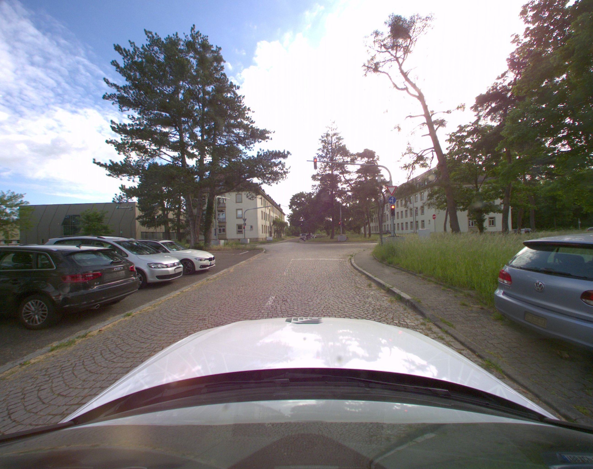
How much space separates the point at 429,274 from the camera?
21.7 ft

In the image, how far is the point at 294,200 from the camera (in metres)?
61.4

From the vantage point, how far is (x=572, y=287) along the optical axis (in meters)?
2.36

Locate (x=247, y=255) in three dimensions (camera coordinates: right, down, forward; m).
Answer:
(-4.15, 1.74, 17.33)

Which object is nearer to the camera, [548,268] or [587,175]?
[548,268]

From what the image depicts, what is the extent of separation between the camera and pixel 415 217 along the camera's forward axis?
194 ft

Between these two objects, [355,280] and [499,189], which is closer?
[355,280]

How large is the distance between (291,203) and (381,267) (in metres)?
50.0

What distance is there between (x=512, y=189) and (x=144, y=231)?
67822 mm

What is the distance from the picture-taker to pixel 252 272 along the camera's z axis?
9521 mm

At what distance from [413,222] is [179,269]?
6364 cm

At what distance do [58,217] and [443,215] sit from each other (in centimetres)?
8828

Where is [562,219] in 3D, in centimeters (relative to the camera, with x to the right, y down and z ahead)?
(8283, -437, 7034)

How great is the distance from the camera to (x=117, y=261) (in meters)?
4.78

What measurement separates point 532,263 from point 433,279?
3349mm

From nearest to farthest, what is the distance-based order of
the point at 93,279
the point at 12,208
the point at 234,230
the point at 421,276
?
the point at 93,279
the point at 421,276
the point at 12,208
the point at 234,230

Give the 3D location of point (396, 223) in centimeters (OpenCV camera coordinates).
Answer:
(3082, -304, 7164)

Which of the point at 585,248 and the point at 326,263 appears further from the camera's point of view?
the point at 326,263

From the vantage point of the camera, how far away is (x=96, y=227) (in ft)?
124

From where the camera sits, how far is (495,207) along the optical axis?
23.9 m

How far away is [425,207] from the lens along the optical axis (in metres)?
19.1

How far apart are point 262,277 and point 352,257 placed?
7.04 metres

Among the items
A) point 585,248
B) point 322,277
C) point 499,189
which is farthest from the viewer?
point 499,189
